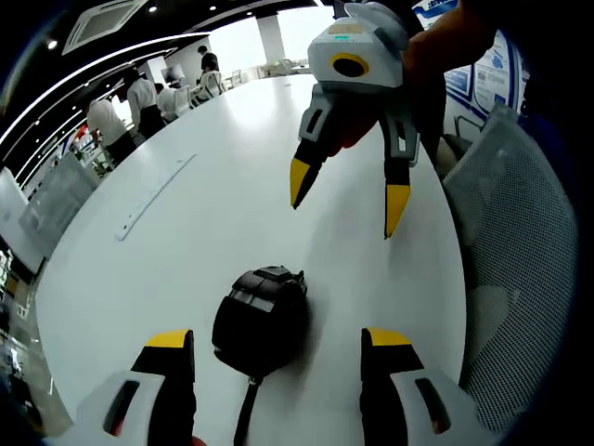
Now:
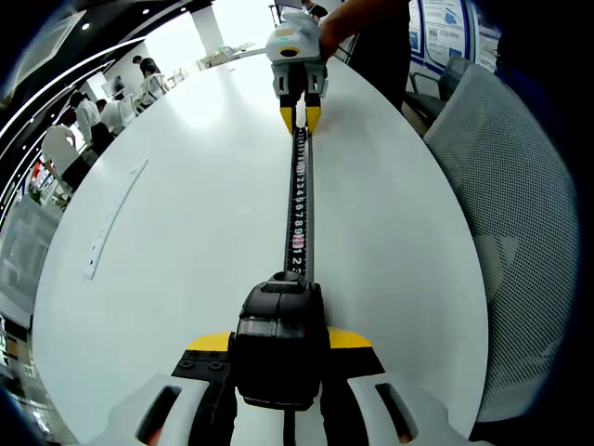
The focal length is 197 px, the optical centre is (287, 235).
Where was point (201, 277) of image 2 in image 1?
[220, 261]
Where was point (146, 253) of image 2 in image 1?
[178, 231]
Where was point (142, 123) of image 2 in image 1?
[195, 117]
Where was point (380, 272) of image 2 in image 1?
[367, 291]
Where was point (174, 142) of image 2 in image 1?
[222, 143]
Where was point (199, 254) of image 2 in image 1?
[223, 242]
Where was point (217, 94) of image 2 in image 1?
[270, 107]
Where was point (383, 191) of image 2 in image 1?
hidden
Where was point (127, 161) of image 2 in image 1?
[176, 149]
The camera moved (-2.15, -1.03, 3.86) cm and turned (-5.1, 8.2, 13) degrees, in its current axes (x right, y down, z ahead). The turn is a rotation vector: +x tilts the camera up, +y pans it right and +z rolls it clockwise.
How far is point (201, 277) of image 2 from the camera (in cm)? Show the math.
Match in image 1: (220, 261)
Lens distortion: too large to triangulate
Depth ≈ 19.5 cm
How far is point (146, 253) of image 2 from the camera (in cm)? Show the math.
Match in image 1: (178, 231)
Lens distortion: too large to triangulate
Depth ≈ 22.8 cm
